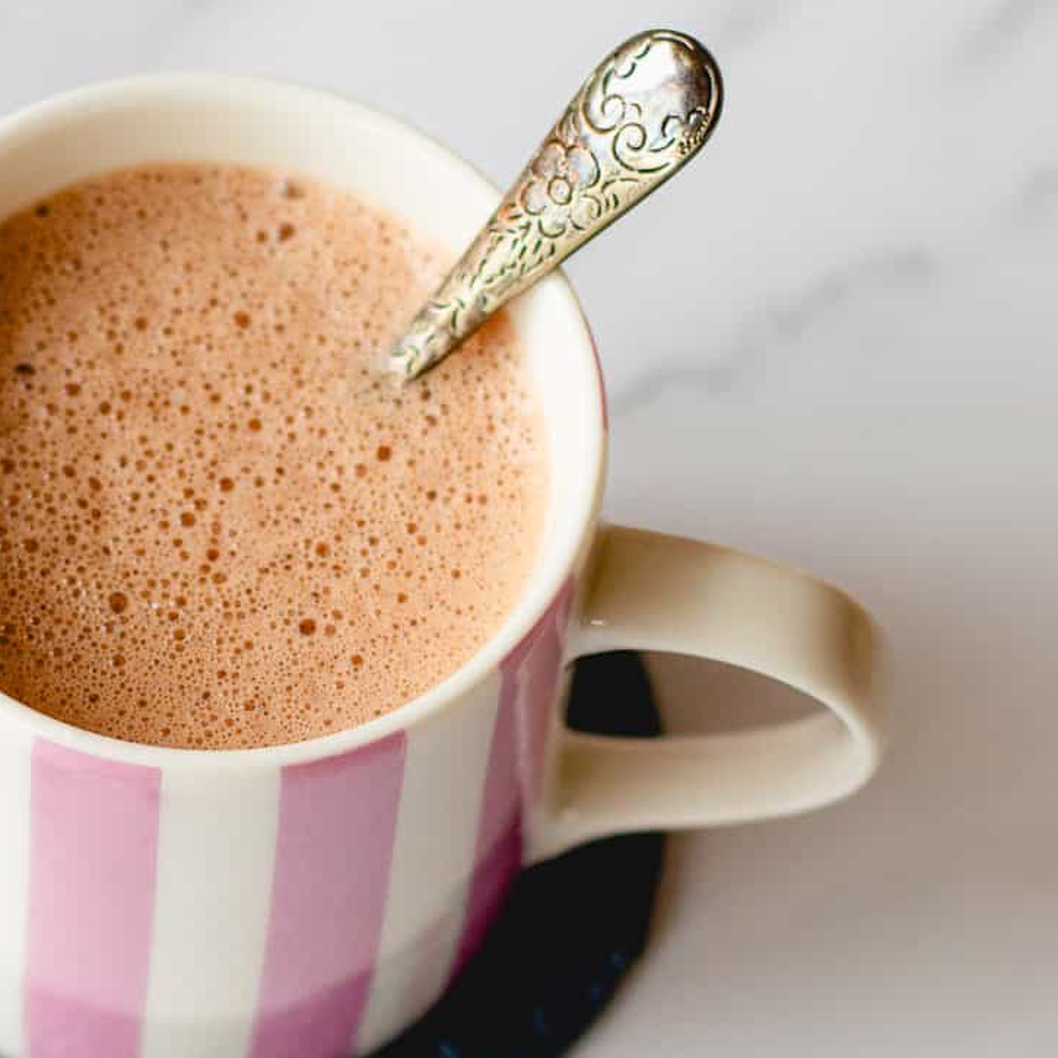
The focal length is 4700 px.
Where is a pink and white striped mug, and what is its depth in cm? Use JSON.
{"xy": [275, 832], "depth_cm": 50.9}
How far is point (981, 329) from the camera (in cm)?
63.2
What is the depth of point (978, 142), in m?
0.643
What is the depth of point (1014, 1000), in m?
0.597
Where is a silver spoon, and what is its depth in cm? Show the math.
Location: (574, 184)
Opposite edges: (396, 374), (704, 45)
Apparent size = √((704 - 396)² + (374 - 45)²) = 451 px
Physical size ≈ 4.7 cm
Depth = focal length · physical size / apparent size = 4700 · 4.7 / 451 = 49.0 cm
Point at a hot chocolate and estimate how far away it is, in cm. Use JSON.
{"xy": [200, 458], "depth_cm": 53.4}
